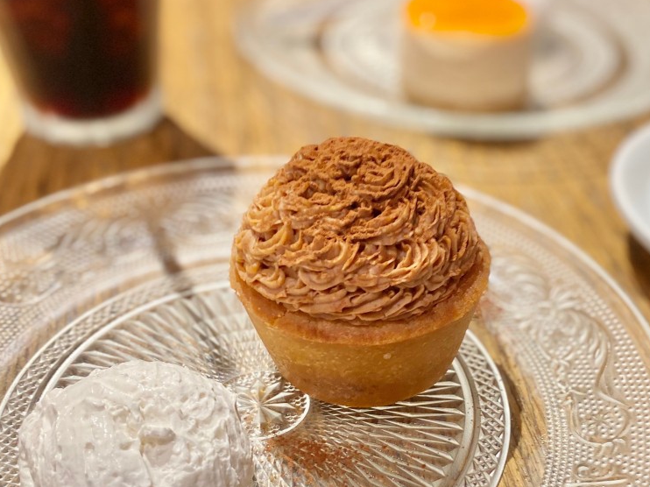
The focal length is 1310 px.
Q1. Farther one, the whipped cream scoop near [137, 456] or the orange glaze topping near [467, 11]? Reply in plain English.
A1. Depth comparison of the whipped cream scoop near [137, 456] and the orange glaze topping near [467, 11]: the farther is the orange glaze topping.

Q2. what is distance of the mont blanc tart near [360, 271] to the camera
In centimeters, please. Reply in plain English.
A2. From the lens, the mont blanc tart near [360, 271] is about 36.8 centimeters away.

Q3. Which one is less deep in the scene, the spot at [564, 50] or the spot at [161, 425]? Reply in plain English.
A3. Depth-wise, of the spot at [564, 50] and the spot at [161, 425], the nearer is the spot at [161, 425].

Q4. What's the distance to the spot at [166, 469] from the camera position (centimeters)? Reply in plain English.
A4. The distance from the camera to the spot at [166, 469] is 35.0 centimeters.

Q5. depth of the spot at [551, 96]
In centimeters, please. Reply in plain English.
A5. The range from the camera to the spot at [551, 96] is 55.3 centimeters.

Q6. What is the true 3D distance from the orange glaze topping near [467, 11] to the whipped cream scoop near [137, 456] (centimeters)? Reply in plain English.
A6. The 3D distance between the orange glaze topping near [467, 11] and the whipped cream scoop near [137, 456] comes to 28.0 centimeters.

